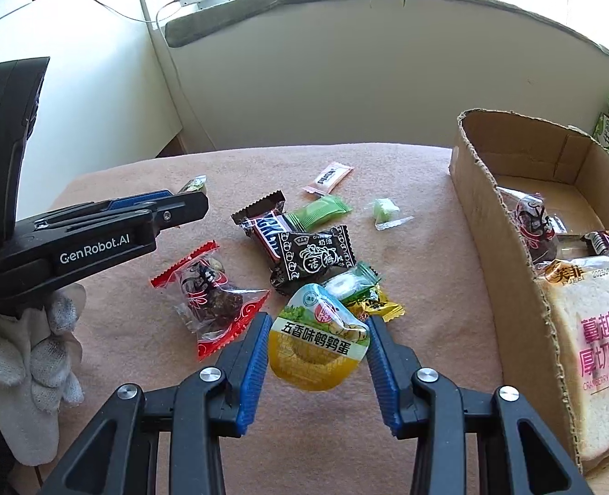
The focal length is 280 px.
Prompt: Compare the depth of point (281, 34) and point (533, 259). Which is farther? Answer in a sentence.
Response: Point (281, 34) is the farther one.

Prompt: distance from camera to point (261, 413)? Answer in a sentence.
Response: Its depth is about 129 mm.

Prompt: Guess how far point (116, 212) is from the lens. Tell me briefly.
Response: Somewhere near 113 mm.

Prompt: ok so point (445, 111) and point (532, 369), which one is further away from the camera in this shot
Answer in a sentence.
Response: Point (445, 111) sits farther back.

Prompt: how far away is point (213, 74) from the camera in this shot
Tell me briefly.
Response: Looks like 576 mm.

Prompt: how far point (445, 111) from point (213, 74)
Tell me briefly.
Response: Best guess: 561 mm.

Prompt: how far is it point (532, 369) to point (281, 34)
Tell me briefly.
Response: Approximately 665 mm.

